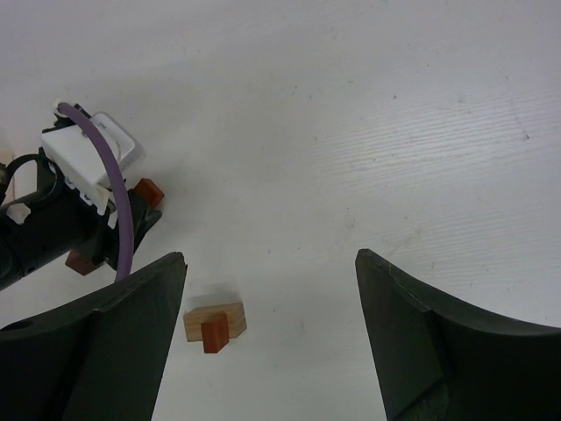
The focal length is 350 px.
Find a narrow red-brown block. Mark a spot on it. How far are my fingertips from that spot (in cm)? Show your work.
Where the fingertips would meet: pixel (270, 257), depth ≈ 14.9 cm
Narrow red-brown block: pixel (215, 328), depth ≈ 33.2 cm
Ahead = object depth − fingertip depth = 33.2 − 14.9 = 18.3 cm
Right of the fingertips ≈ -5.9 cm
Down from the fingertips ≈ 9.1 cm
Total distance = √(ahead² + right² + down²) = √(18.3² + (-5.9)² + 9.1²) = 21.3 cm
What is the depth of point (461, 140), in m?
0.325
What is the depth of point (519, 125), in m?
0.313
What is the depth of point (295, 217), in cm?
36.8
